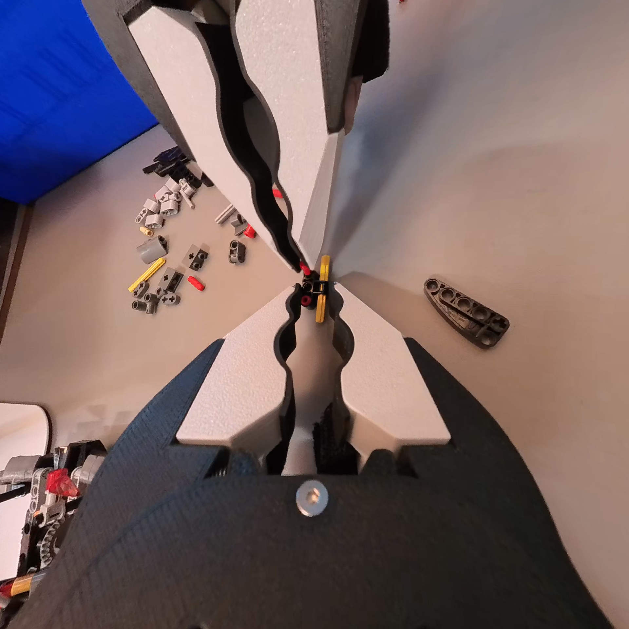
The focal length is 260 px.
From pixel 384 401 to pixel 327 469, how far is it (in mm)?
83

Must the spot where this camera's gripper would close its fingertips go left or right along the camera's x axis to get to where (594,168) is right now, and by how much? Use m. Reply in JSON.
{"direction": "right", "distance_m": 0.126}

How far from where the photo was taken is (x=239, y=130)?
0.342ft

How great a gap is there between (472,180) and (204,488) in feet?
0.56

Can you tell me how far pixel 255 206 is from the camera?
11.4cm

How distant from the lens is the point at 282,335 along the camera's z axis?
98mm

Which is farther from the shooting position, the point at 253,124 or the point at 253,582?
the point at 253,124

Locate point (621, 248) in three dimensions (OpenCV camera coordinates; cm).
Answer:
(12.8, -2.8, 11.0)

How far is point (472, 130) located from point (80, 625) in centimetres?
21.3

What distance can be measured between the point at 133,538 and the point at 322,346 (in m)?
0.11

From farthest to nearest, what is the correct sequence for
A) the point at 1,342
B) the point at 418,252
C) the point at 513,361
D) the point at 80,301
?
the point at 1,342, the point at 80,301, the point at 418,252, the point at 513,361

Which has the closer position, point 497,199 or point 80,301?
point 497,199

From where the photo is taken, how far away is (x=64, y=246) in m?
0.27

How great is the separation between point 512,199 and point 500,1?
125 mm

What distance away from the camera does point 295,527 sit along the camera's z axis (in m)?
0.04

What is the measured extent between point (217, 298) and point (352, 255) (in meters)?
0.10

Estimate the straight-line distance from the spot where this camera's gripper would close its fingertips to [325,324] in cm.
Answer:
2.2

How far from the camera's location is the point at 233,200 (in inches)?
4.58

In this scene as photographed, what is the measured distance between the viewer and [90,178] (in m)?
0.28

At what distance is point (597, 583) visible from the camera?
93 millimetres

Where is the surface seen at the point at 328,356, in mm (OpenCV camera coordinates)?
(8, 24, 147)

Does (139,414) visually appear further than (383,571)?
Yes

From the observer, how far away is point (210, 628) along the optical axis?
36 millimetres

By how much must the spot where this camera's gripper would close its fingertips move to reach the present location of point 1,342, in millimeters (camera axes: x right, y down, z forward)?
(-331, 45, 127)

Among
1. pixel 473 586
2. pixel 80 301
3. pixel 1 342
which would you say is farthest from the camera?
pixel 1 342

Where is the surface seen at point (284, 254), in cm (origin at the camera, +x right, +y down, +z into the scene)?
(-1.5, -2.9, 13.0)

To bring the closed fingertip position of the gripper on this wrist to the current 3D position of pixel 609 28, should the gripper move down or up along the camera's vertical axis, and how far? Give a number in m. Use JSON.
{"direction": "up", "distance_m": 0.123}
